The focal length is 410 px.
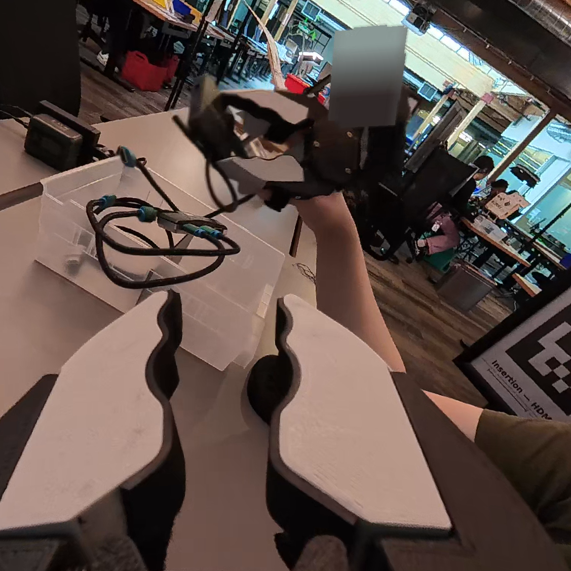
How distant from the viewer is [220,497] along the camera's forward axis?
1.161ft

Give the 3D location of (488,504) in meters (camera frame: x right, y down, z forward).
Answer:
(0.032, 0.036, 0.067)

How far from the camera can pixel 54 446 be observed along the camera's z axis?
0.222 ft

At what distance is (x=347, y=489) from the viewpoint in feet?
0.22

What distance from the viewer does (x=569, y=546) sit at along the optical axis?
37.8 cm

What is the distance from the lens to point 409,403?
0.287 feet

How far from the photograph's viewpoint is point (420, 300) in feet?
13.09

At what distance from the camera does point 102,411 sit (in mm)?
76

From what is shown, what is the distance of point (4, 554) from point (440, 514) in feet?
0.22

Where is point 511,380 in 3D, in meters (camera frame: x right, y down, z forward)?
(0.443, 0.198, 0.875)

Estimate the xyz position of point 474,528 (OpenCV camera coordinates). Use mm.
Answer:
(28, 38, 64)

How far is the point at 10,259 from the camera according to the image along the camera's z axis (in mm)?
435

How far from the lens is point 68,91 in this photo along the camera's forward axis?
3.641 ft
